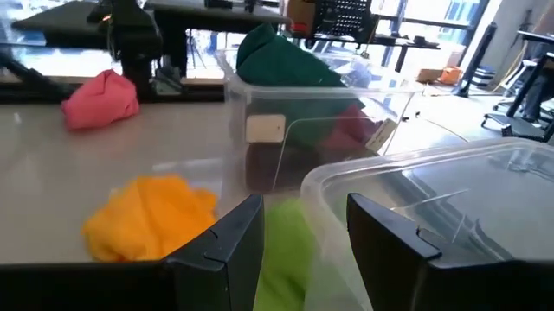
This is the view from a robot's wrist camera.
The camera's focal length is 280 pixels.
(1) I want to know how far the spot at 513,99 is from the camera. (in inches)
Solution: Approximately 124.2 inches.
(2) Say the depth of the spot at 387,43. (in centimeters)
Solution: The depth is 277.8 centimeters.
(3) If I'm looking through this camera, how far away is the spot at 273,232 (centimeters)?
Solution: I'd say 23.3 centimeters.
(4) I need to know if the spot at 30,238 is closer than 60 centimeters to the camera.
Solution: yes
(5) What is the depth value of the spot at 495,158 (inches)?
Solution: About 9.5 inches from the camera.
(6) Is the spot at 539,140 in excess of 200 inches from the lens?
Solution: no
